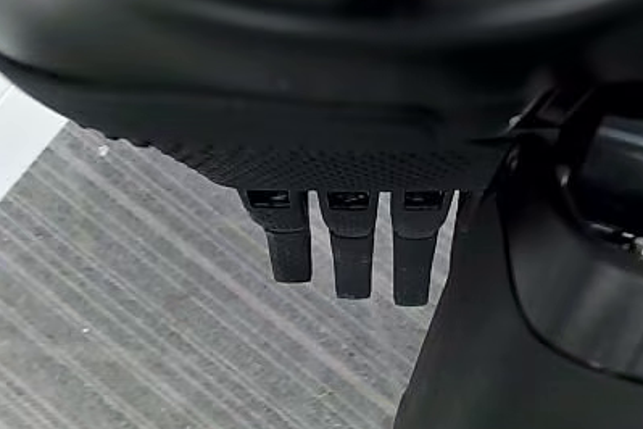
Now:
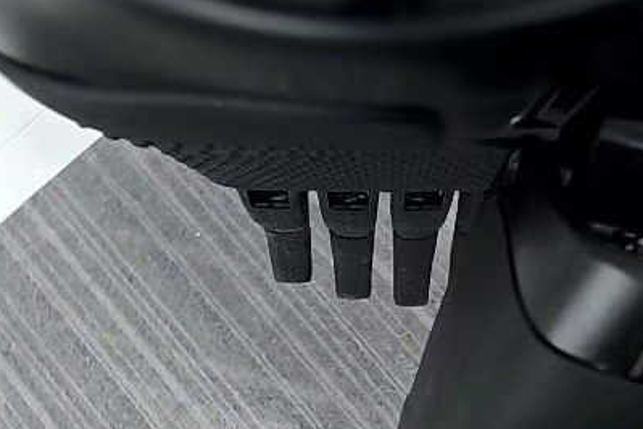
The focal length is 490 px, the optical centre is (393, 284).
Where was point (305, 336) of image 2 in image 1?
[221, 416]
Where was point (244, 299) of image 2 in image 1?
[148, 389]
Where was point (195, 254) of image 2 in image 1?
[86, 351]
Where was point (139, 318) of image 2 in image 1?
out of view
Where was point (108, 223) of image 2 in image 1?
out of view
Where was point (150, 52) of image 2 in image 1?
on the gripper
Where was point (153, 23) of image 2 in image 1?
on the gripper
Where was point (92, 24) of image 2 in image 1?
on the gripper
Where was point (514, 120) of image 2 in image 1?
on the gripper
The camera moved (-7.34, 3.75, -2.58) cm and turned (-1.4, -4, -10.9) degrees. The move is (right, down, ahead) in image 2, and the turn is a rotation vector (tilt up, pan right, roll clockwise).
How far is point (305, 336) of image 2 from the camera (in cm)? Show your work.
In image 1: (221, 416)
Lens distortion: small
Without the rotation = (221, 416) rotated by (1.4, 4, 10.9) degrees = (239, 370)
Disparity in x = 239 - 305 = -66 px
Pixels from centre = 239 - 393 = -154 px
Depth = (focal length · move right - pixels from centre · move ahead) / disparity = (490 · (-7.34) - (-154) · (-2.58)) / (-66) = (-3596.6 - 397.32) / (-66) = -3993.92 / (-66) = 60.5 cm
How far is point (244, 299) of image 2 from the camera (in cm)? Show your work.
In image 1: (148, 389)
Lens distortion: small
Without the rotation = (148, 389) rotated by (1.4, 4, 10.9) degrees = (176, 330)
Disparity in x = 176 - 244 = -68 px
Pixels from centre = 176 - 393 = -217 px
Depth = (focal length · move right - pixels from centre · move ahead) / disparity = (490 · (-7.34) - (-217) · (-2.58)) / (-68) = (-3596.6 - 559.86) / (-68) = -4156.46 / (-68) = 61.1 cm
